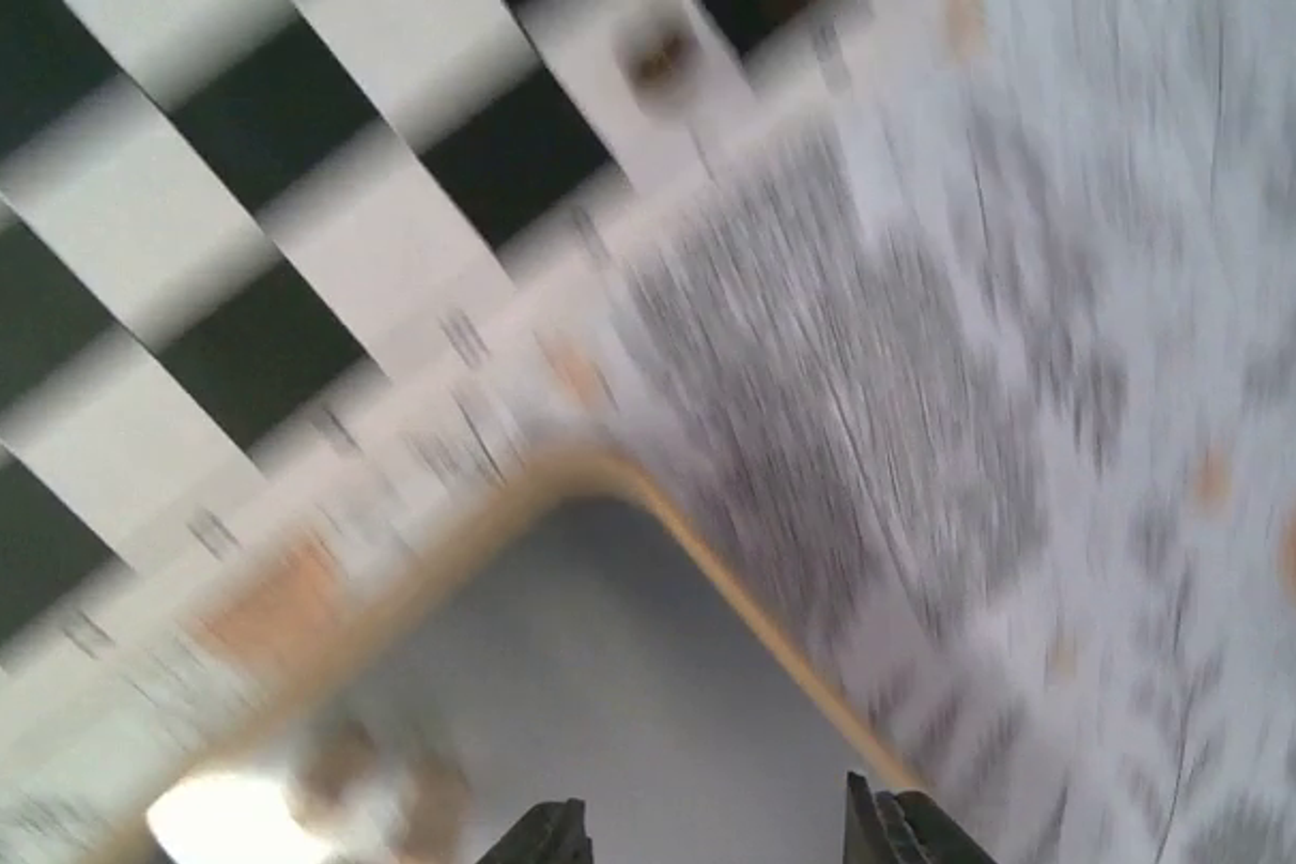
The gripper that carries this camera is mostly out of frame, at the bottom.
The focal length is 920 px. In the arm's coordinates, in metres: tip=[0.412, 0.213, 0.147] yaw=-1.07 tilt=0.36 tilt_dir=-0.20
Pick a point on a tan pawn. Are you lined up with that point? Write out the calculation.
Tan pawn: at (433, 807)
Spot straight below the gripper: (614, 568)
Error right in the image ≈ -0.048 m
Error up in the image ≈ -0.058 m
Image right, in the arm's axes = (cos(yaw), sin(yaw)) = (cos(-1.07), sin(-1.07)) = (0.480, -0.877)
Image up, in the arm's axes = (-sin(yaw), cos(yaw)) = (0.877, 0.480)
Move = error right × image right + error up × image up = -0.048 × (0.480, -0.877) + (-0.058) × (0.877, 0.480) = (-0.074, 0.014) m
Goal = tip + move = (0.412, 0.213) + (-0.074, 0.014) = (0.338, 0.227) m
Length of the move = √((-0.074)² + 0.014²) = 0.075 m
Lined up (within 0.02 m)? 0.075 ≥ 0.02, so no
